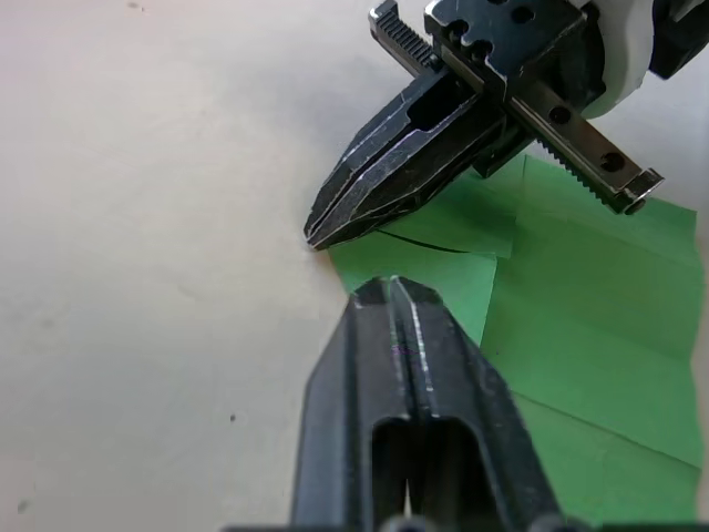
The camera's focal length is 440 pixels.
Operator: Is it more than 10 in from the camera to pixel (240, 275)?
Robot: No.
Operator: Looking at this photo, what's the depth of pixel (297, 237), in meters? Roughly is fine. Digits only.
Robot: 0.15
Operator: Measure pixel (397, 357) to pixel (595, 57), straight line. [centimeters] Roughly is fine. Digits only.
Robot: 12
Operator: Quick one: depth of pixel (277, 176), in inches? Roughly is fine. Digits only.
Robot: 6
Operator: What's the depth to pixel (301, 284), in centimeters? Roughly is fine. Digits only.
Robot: 14
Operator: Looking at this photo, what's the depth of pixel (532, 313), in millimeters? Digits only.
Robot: 144
